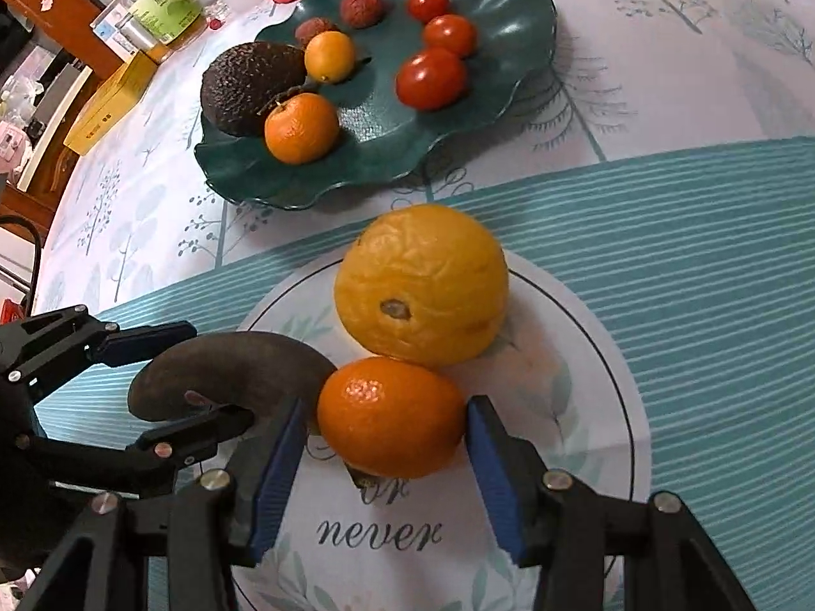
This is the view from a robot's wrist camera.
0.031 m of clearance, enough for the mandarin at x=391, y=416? No
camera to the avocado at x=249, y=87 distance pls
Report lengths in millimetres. Somewhere near 190 mm.
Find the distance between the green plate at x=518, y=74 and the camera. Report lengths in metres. Estimated at 0.144 m.
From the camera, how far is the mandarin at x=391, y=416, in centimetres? Approximately 10.6 cm.
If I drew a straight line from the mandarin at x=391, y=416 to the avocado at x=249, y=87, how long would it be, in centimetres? Best guess: 19.4 cm.
